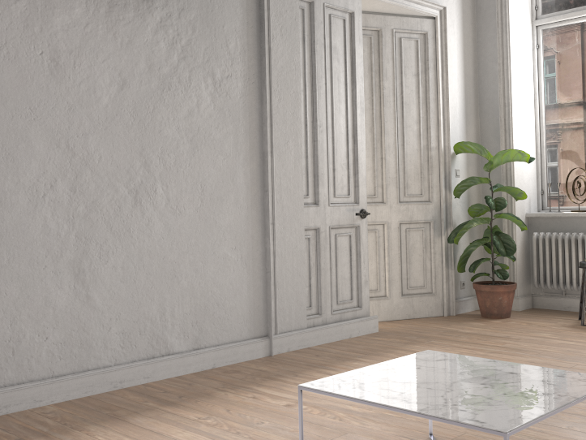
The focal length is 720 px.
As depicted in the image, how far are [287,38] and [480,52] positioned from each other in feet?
8.94

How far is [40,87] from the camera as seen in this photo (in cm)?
397

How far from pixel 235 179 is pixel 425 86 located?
2608 mm

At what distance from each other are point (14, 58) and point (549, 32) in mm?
5427

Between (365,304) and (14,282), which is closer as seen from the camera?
(14,282)

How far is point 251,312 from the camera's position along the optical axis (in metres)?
5.09

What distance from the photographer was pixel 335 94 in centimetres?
580

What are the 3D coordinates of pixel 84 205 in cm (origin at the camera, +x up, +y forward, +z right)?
(8, 417, -122)

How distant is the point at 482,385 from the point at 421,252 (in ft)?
13.5

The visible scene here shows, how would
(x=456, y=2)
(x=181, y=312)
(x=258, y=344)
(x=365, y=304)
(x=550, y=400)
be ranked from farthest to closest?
1. (x=456, y=2)
2. (x=365, y=304)
3. (x=258, y=344)
4. (x=181, y=312)
5. (x=550, y=400)

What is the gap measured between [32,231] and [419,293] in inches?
152

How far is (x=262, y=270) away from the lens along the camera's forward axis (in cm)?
516

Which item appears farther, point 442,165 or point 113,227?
point 442,165

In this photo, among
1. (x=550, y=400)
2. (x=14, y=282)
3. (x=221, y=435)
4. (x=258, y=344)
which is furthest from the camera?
(x=258, y=344)

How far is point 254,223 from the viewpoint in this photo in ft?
16.8

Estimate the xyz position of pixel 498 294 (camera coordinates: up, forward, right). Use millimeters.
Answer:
(-665, 6543, 1852)

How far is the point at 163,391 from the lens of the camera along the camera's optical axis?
4228 mm

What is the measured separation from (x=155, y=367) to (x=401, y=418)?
64.6 inches

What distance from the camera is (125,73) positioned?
14.3 feet

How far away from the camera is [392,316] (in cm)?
661

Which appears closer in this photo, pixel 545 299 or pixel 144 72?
pixel 144 72

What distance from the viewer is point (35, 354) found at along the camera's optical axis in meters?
3.96

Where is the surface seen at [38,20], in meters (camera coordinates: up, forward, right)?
(1.12, 3.96, -1.43)
